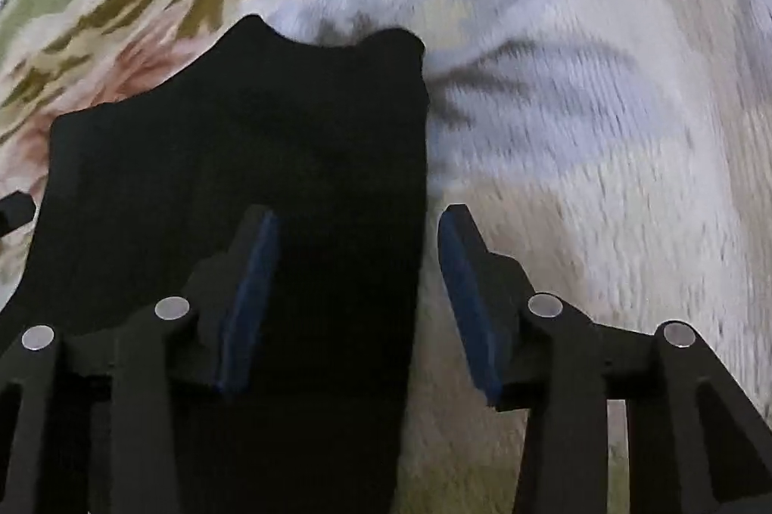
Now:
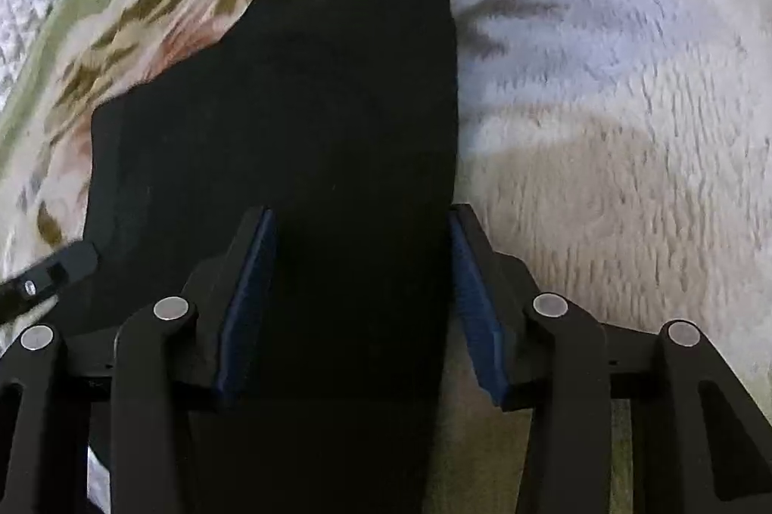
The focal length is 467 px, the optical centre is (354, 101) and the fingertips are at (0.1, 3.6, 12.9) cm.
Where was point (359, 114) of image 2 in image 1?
[329, 167]
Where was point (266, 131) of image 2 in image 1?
[233, 170]
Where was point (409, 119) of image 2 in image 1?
[379, 178]
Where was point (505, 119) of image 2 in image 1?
[469, 188]
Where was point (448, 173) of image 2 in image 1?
[414, 233]
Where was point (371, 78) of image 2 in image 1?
[343, 134]
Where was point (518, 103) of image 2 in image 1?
[481, 175]
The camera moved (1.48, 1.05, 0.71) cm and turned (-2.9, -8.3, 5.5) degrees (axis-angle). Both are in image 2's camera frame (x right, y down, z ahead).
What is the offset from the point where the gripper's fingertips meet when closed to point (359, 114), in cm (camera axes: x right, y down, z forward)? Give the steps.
In image 1: (329, 167)
Lens distortion: small
With the camera's turn undone = (329, 167) rotated by (2.9, 8.3, -5.5) degrees = (402, 142)
Shift in x = 402 - 359 = 43 px
Pixels from centre = 402 - 354 = 48 px
Depth = (focal length * move right - pixels from centre * move ahead) / shift = (467 * 1.48 - 48 * 0.71) / 43 = (691.16 - 34.08) / 43 = 657.08 / 43 = 15.3 cm
Right of the camera = (x - centre x) * depth / focal length = (359 - 354) * 15.3 / 467 = 0.2 cm
Down from the camera = (y - centre y) * depth / focal length = (114 - 101) * 15.3 / 467 = 0.4 cm
Offset = (right, down, depth) - fingertips = (0.2, 0.4, 15.3) - (0.1, 3.6, 12.9) = (0.1, -3.2, 2.4) cm
Would the fingertips close on that exact spot? no
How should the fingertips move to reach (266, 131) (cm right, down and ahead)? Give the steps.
In image 1: (233, 170)
Lens distortion: small
With the camera's turn undone = (233, 170) rotated by (2.9, 8.3, -5.5) degrees = (309, 152)
Shift in x = 309 - 266 = 43 px
Pixels from centre = 309 - 354 = -45 px
Depth = (focal length * move right - pixels from centre * move ahead) / shift = (467 * 1.48 - (-45) * 0.71) / 43 = (691.16 - (-31.95)) / 43 = 723.11 / 43 = 16.8 cm
Right of the camera = (x - centre x) * depth / focal length = (266 - 354) * 16.8 / 467 = -3.2 cm
Down from the camera = (y - centre y) * depth / focal length = (131 - 101) * 16.8 / 467 = 1.1 cm
Offset = (right, down, depth) - fingertips = (-3.2, 1.1, 16.8) - (0.1, 3.6, 12.9) = (-3.3, -2.5, 3.9) cm
Would the fingertips close on that exact spot? no
